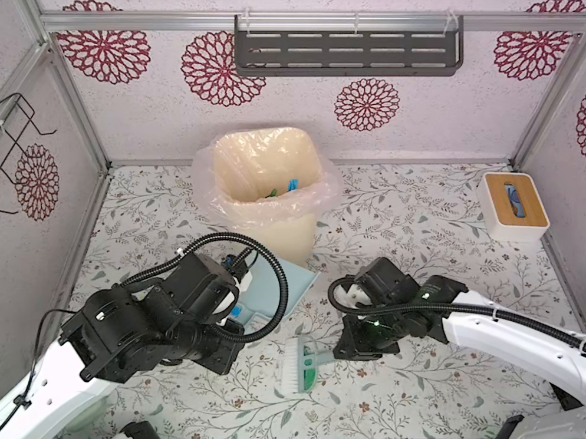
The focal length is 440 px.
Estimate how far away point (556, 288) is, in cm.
99.8
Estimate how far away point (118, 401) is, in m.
0.836
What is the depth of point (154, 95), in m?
1.105
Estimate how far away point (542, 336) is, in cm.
49.5
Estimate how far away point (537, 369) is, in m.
0.500
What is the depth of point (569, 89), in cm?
106.3
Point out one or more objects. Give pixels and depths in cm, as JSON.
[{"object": "white tissue box wooden lid", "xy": [514, 207], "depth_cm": 111.1}]
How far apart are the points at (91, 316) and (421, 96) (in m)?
0.958
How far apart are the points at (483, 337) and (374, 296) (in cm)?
17.4
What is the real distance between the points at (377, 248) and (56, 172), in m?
0.790
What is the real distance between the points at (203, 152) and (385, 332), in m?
0.504
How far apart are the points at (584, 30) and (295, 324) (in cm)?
89.6
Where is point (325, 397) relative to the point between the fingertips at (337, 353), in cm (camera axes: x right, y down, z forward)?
-1.8, 9.8, 4.2
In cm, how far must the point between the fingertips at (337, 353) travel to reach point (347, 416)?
13.0
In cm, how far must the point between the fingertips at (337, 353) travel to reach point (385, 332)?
14.9
